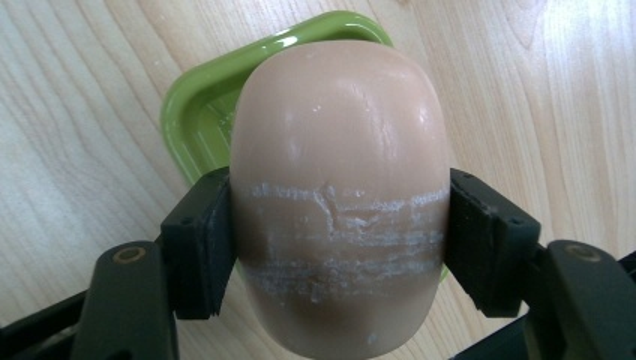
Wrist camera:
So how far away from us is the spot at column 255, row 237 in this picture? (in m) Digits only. 0.08
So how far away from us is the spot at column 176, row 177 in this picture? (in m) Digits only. 0.15
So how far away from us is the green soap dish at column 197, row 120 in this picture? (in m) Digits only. 0.13
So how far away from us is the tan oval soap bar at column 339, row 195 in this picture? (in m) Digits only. 0.07
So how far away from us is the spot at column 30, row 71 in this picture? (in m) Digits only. 0.13
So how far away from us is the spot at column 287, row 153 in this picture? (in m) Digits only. 0.07
